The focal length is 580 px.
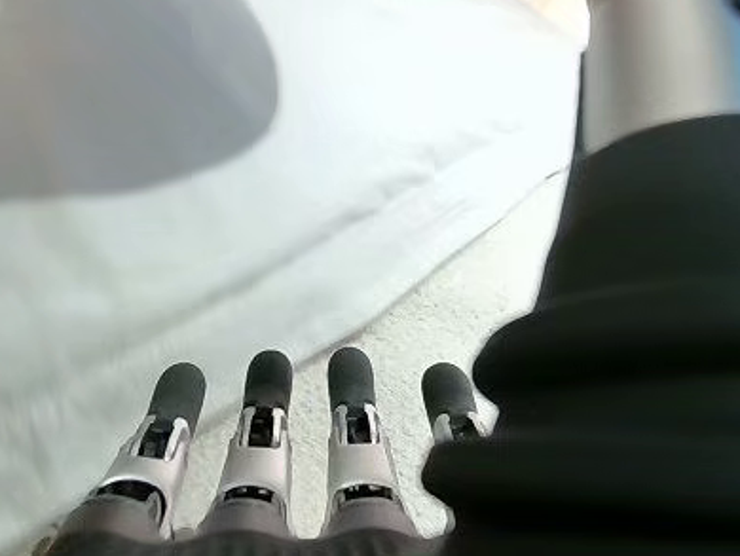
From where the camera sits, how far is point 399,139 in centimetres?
38.0

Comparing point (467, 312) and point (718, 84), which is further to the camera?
point (467, 312)

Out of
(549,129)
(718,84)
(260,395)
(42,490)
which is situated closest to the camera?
(718,84)

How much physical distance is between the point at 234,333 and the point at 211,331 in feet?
0.043

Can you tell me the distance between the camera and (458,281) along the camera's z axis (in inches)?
14.60

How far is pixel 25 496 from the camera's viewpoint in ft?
1.011

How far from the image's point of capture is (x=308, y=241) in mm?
347

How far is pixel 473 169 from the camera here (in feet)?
1.306

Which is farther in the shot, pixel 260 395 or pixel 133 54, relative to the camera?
pixel 133 54

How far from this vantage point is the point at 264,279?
34.0cm

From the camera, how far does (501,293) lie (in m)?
0.371

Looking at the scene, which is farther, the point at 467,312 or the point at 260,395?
the point at 467,312

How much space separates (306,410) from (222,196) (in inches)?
5.20

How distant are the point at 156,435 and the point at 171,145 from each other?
24.0cm

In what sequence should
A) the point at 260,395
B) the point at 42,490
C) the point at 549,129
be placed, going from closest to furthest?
the point at 260,395, the point at 42,490, the point at 549,129

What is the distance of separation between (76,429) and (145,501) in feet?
0.804

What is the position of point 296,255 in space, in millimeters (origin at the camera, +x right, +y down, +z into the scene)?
(-43, -14, 345)

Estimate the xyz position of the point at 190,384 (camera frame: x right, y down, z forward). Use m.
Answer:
(-0.043, 0.026, 0.140)

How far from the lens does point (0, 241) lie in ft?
0.993

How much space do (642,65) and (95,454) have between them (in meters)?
0.331

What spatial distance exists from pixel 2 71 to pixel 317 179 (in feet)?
0.626

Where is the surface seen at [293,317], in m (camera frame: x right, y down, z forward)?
(-0.045, 0.023, 0.345)

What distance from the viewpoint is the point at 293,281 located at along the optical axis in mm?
345
